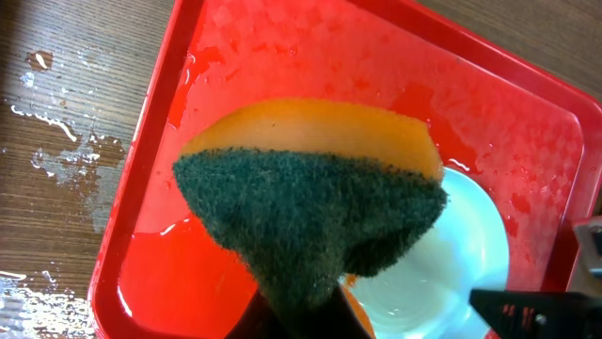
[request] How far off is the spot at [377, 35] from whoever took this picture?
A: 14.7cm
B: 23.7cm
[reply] B
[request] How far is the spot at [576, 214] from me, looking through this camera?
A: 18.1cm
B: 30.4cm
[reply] B
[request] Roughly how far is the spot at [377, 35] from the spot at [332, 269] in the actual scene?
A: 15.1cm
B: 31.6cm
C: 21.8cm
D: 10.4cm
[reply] C
